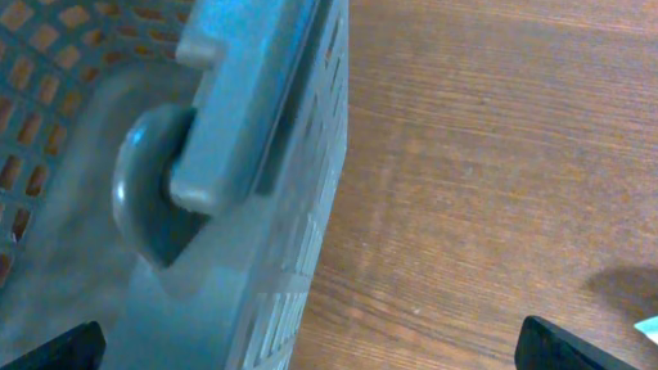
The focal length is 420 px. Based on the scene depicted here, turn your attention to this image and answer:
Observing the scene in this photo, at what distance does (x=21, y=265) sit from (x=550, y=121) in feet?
1.44

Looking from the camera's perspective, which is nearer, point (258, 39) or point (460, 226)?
point (258, 39)

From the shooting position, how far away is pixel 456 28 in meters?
0.36

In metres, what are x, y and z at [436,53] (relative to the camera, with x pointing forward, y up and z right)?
(0.361, 0.112, 0.091)

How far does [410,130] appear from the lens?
345 mm

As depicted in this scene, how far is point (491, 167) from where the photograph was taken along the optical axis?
1.068ft

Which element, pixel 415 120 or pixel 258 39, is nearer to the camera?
pixel 258 39

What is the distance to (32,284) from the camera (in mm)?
324

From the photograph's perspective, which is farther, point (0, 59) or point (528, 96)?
point (528, 96)

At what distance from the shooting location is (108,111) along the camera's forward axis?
1.191 ft

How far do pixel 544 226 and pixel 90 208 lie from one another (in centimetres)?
35.7

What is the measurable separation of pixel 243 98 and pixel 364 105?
0.978 ft

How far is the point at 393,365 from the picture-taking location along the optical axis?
29.7cm

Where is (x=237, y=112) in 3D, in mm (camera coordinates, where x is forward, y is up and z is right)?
(67, 12, -15)

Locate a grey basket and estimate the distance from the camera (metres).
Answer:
(18, 117), 0.298 metres

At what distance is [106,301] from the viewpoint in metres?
0.32

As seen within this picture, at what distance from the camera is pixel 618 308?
284mm

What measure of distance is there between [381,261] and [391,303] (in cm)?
3.2
